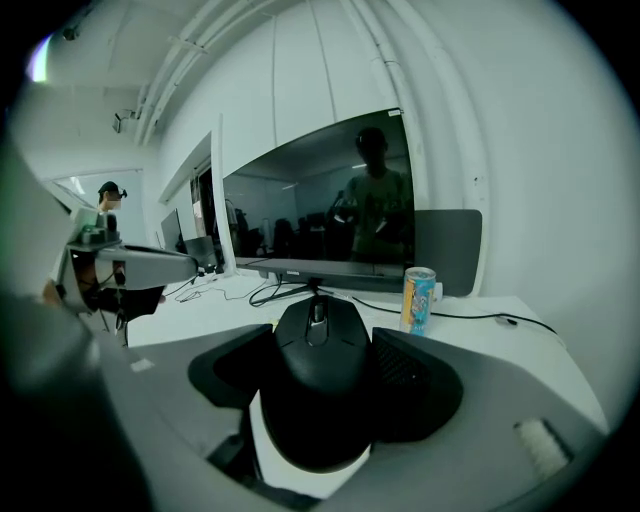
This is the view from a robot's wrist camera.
Query: Depth to the point at 423,195, please.
Result: Around 383 mm
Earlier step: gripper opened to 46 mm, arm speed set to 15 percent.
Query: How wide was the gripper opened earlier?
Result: The gripper was opened to 46 mm.
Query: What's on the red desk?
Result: The desk is white, not red.
Query: Out of the black computer mouse located at 321,385 and the point at 359,191, which is closer in?
Result: The black computer mouse located at 321,385
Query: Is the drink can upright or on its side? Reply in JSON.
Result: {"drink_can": "upright"}
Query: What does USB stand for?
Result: Universal Serial Bus
Query: Based on this photo, what's the distance between the black computer mouse located at 321,385 and the point at 373,322?
Result: Around 307 mm
Query: How far does the point at 236,220 lie from the point of view of this shot?
Result: Around 498 mm
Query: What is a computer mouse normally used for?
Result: It is used to move the pointer and click on things on a computer screen.
